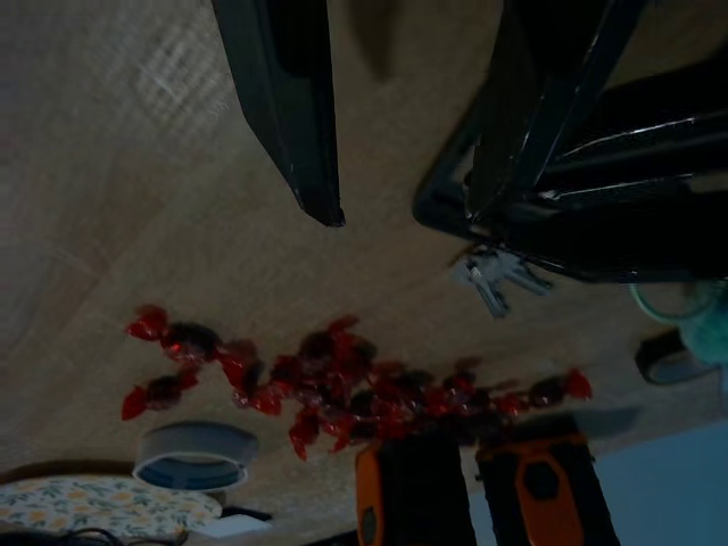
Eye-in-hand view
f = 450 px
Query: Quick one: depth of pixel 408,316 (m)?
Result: Roughly 0.224 m.
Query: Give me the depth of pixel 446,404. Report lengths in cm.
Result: Roughly 28.5 cm.
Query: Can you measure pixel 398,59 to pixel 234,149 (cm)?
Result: Roughly 5.8 cm.
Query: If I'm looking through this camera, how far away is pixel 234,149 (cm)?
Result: It's roughly 14.4 cm from the lens.
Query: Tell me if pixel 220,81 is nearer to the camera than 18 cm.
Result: yes
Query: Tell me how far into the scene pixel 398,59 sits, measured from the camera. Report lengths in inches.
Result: Pixel 398,59 sits about 5.0 in away.
